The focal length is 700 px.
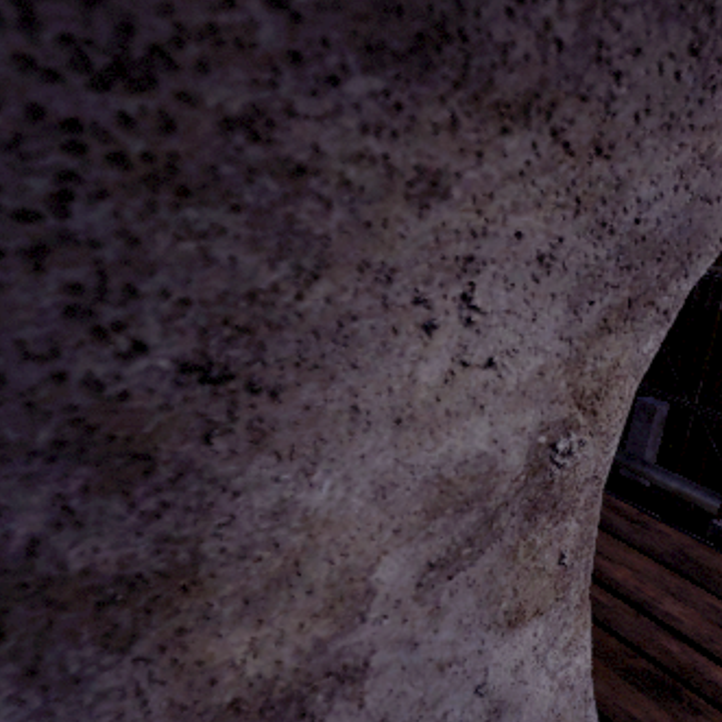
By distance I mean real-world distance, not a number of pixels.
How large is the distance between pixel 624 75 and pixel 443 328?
0.80ft

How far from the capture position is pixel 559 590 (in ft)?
2.88

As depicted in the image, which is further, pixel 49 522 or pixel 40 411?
pixel 49 522

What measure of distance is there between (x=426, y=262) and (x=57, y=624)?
385mm

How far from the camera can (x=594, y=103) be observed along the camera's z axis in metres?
0.49

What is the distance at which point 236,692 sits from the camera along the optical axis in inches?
25.1

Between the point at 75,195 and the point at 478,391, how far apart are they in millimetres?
409

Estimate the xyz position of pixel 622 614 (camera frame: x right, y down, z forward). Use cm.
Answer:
(93, 89, 234)

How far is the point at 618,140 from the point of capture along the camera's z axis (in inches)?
21.2

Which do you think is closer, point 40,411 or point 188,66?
point 188,66

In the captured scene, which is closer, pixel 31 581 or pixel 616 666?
pixel 31 581

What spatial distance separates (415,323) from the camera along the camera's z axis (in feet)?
1.93

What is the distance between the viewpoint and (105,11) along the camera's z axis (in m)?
0.34

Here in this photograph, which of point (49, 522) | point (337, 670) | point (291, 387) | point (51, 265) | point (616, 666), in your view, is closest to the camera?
point (51, 265)

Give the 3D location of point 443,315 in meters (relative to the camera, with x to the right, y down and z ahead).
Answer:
(0.07, -0.04, 0.60)

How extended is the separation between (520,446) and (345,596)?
0.25 m

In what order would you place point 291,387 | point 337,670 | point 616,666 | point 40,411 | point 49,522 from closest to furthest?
point 40,411
point 49,522
point 291,387
point 337,670
point 616,666

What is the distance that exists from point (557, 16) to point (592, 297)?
33cm

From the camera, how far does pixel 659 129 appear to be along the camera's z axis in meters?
0.54

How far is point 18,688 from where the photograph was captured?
0.54 m

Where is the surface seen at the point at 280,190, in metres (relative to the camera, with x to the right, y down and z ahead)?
(-0.05, -0.11, 0.45)

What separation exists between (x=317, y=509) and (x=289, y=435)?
9 cm

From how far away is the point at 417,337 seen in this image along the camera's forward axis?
597mm
